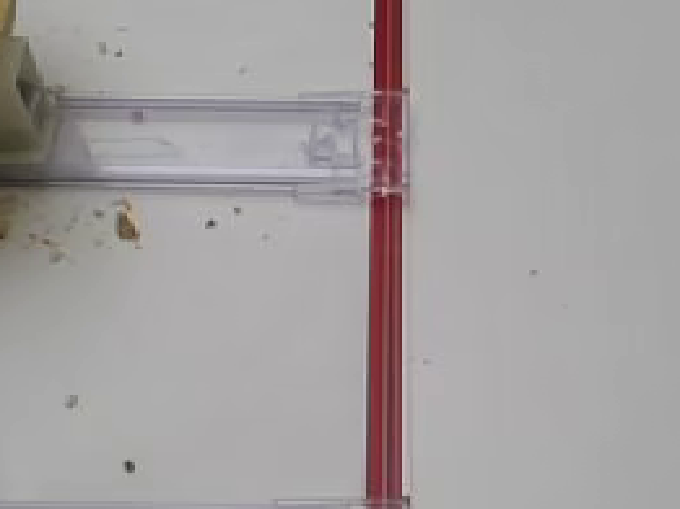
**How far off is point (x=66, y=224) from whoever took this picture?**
It's 39.6 centimeters away.

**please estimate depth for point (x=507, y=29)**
43.4 centimeters or so.

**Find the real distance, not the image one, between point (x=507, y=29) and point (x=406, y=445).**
Roughly 15.5 centimeters in a straight line.

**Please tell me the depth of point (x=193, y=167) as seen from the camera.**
Looks like 40.7 centimeters.

